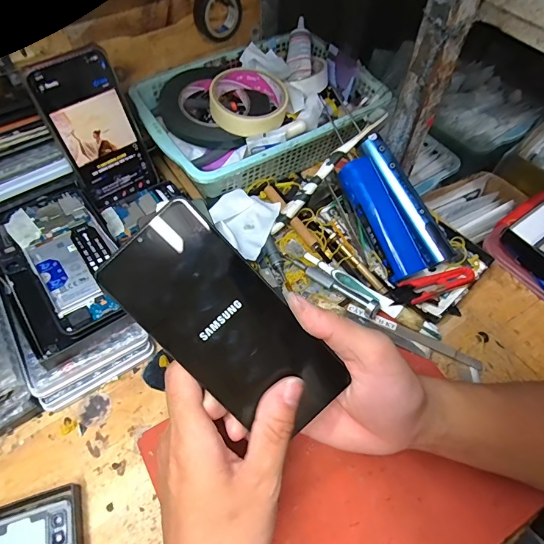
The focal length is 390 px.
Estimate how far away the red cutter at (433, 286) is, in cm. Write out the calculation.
Edges: (391, 296), (475, 277)
True size across the view: about 8.6 cm
Size in pixels = sqrt((475 - 391)^2 + (296 - 277)^2) = 86 px
Depth = focal length * true size / size in pixels = 390 * 8.6 / 86 = 39.0 cm
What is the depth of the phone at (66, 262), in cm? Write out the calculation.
Edges: (21, 206), (101, 320)
True size across the view: about 13.0 cm
Size in pixels = sqrt((101 - 21)^2 + (320 - 206)^2) = 139 px
Depth = focal length * true size / size in pixels = 390 * 13.0 / 139 = 36.5 cm
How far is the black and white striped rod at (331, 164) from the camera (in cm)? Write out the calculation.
Edges: (384, 113), (272, 235)
True size across the view: about 17.9 cm
Size in pixels = sqrt((384 - 272)^2 + (235 - 113)^2) = 166 px
Depth = focal length * true size / size in pixels = 390 * 17.9 / 166 = 42.1 cm
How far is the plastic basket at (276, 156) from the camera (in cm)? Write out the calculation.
Edges: (157, 147), (370, 73)
True size across the view: about 27.8 cm
Size in pixels = sqrt((370 - 157)^2 + (147 - 73)^2) = 225 px
Depth = focal length * true size / size in pixels = 390 * 27.8 / 225 = 48.2 cm
